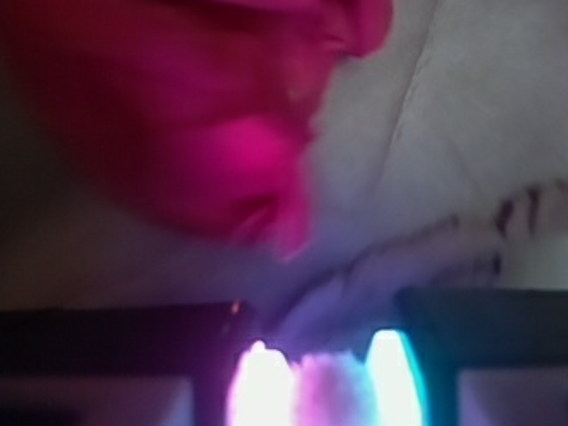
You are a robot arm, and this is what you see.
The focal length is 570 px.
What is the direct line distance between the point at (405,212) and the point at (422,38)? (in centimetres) around 2.7 centimetres
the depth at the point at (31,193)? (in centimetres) around 8.7 centimetres
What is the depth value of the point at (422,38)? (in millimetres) around 85 millimetres
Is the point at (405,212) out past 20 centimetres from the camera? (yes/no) no
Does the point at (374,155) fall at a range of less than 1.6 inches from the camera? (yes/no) no
